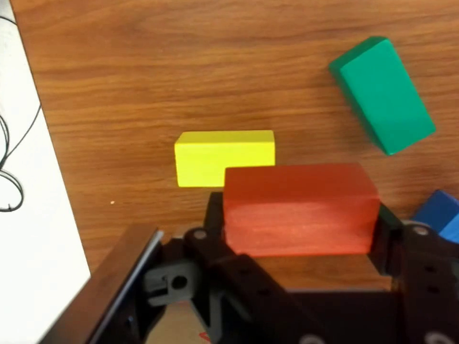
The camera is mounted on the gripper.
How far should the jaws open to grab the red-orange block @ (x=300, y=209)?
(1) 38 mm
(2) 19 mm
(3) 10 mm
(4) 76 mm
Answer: 1
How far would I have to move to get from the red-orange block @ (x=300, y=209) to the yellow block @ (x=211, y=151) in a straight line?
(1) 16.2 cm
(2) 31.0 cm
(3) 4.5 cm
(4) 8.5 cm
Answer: 4
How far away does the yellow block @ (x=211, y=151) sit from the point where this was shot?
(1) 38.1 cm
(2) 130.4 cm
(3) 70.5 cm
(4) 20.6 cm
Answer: 4
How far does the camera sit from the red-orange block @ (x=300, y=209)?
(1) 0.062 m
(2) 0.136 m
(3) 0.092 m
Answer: 2
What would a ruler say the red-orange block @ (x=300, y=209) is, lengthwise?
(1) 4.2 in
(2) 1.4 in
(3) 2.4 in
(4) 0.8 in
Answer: 3
